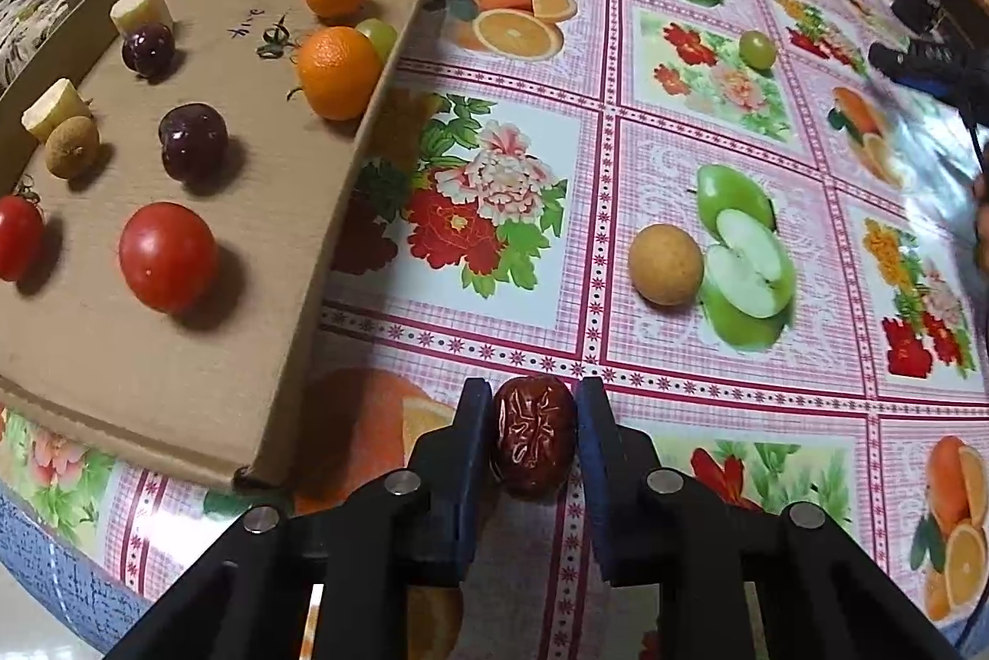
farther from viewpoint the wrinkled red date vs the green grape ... The green grape.
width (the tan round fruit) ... 25 millimeters.
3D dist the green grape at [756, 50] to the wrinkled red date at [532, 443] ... 253 millimeters.
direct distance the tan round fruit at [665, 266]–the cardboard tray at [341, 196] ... 98 millimeters.
